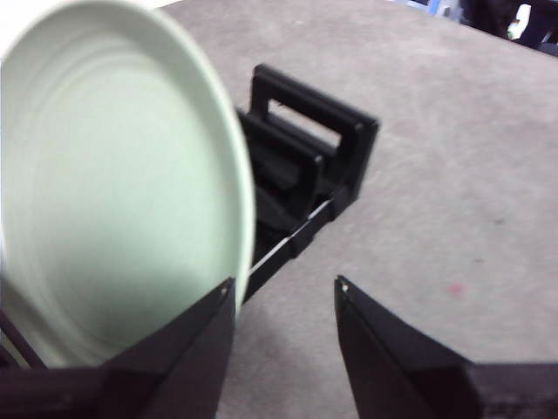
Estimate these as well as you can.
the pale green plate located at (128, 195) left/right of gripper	Left
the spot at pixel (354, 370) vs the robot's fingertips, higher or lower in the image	Lower
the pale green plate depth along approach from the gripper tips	0.070 m
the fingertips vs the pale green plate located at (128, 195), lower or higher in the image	Lower
